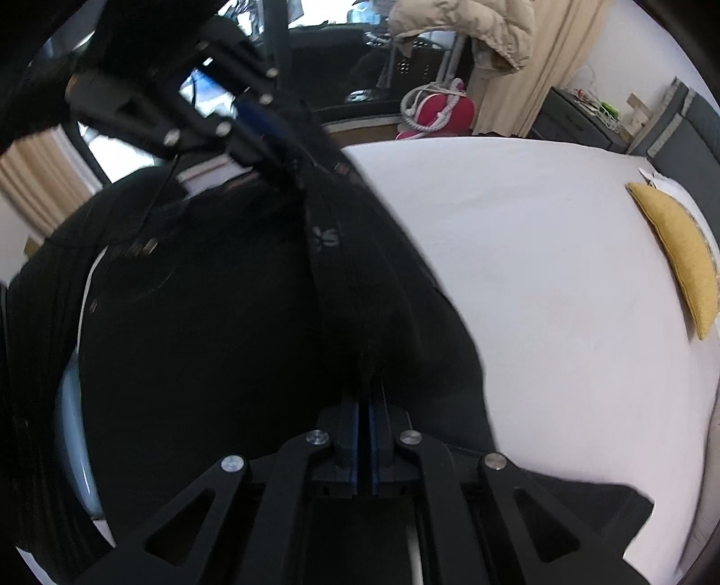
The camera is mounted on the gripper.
Distance between point (x=504, y=159) and point (x=494, y=350) please
I need it in millimetres.
Answer:
283 mm or so.
Could you estimate how far point (x=564, y=276) is from the camera? I need it in millimetres.
Answer:
About 251 mm.
For this image, determine the depth of point (x=320, y=86). I need it in millimetres.
Answer:
1008 mm from the camera.
From the camera, how far is point (x=244, y=348)? I need it in millimetres.
Answer:
Looks like 151 mm.
Quick one: depth of point (x=494, y=350)? I need it in millimetres.
Answer:
About 206 mm from the camera.
If I drew a straight line from point (x=440, y=214) to point (x=564, y=276), how long would it be? I need it in millimetres.
Answer:
Looks like 163 mm.
